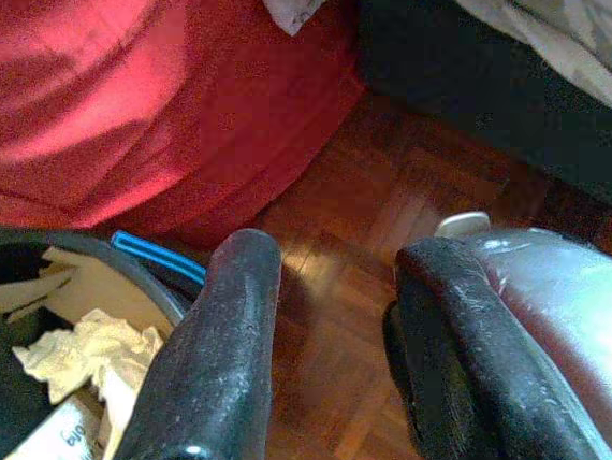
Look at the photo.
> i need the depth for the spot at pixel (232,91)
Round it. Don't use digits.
thirty-four centimetres
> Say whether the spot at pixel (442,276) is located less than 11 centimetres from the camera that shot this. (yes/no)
yes
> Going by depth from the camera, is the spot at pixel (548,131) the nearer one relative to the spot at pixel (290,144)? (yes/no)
yes
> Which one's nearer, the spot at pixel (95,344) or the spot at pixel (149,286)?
the spot at pixel (149,286)
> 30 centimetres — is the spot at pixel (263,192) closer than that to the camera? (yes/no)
no
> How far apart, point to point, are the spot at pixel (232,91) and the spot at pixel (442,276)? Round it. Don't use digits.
thirty centimetres
